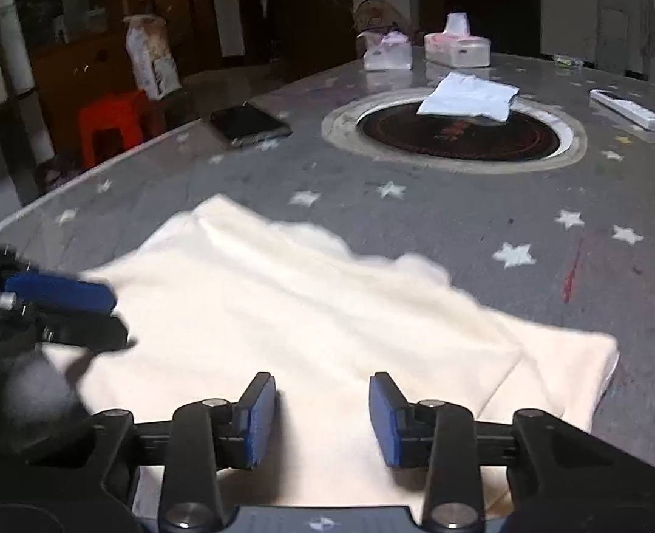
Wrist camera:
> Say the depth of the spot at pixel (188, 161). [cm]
Roughly 45.7 centimeters.
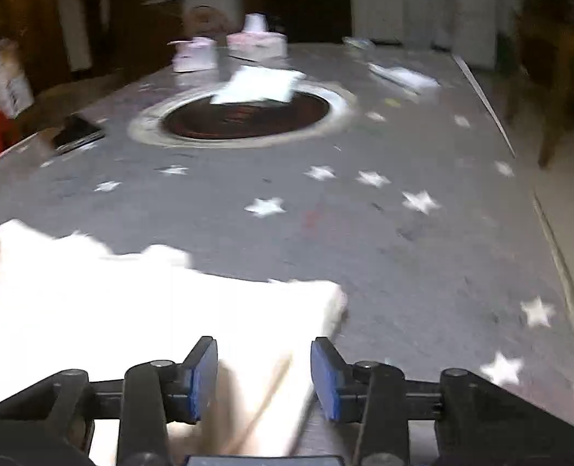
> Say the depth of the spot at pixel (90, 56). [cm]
Roughly 424.0 centimeters.
